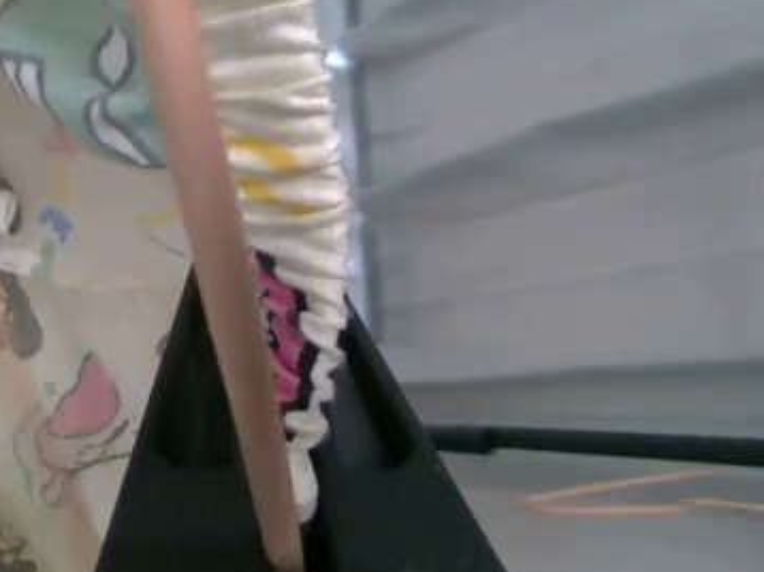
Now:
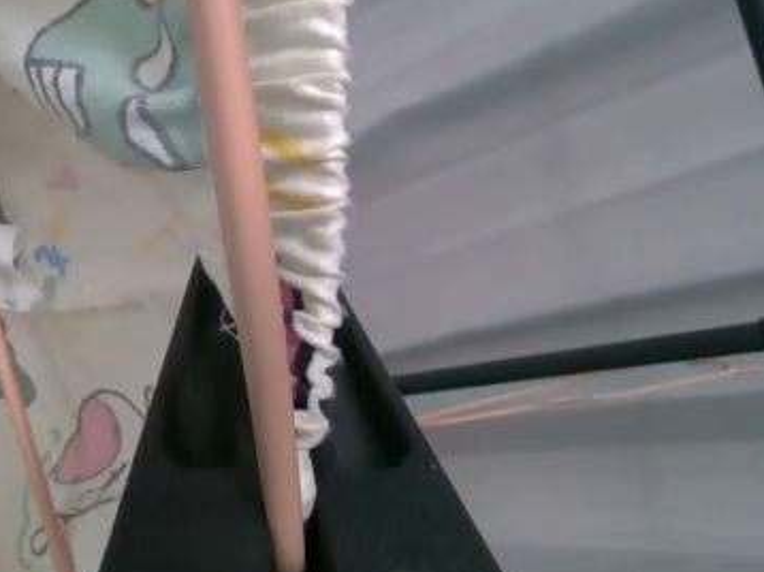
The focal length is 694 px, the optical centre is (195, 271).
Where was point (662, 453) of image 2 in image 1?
out of view
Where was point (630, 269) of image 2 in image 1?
out of view
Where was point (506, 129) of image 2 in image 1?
[660, 157]
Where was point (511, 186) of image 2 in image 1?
[658, 220]
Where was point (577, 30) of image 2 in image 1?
[761, 55]
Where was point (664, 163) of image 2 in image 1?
out of view
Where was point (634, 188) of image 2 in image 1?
out of view
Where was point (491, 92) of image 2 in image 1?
[648, 116]
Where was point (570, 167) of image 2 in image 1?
[732, 207]
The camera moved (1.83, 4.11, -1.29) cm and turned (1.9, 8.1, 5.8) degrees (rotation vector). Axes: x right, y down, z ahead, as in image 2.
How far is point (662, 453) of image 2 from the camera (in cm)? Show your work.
Same point in image 1: out of view, so can't triangulate
Estimated depth: about 106.4 cm
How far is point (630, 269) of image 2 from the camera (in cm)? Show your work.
Same point in image 1: out of view, so can't triangulate
Estimated depth: about 112.2 cm
